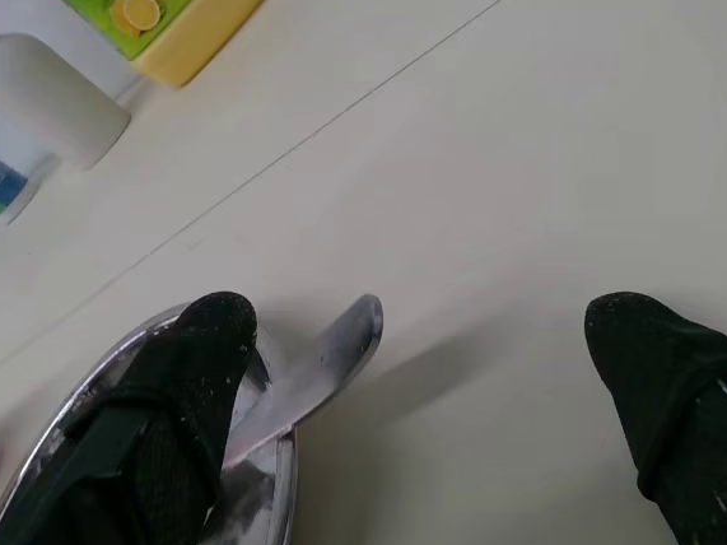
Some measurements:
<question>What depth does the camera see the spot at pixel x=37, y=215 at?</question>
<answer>Depth: 0.527 m.</answer>
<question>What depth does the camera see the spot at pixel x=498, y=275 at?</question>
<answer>Depth: 0.133 m.</answer>
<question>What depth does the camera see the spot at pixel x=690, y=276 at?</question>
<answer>Depth: 0.105 m.</answer>
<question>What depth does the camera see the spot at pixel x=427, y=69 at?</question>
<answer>Depth: 0.222 m.</answer>
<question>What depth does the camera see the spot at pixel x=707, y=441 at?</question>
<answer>Depth: 0.064 m.</answer>
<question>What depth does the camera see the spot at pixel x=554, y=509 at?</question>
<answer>Depth: 0.093 m.</answer>
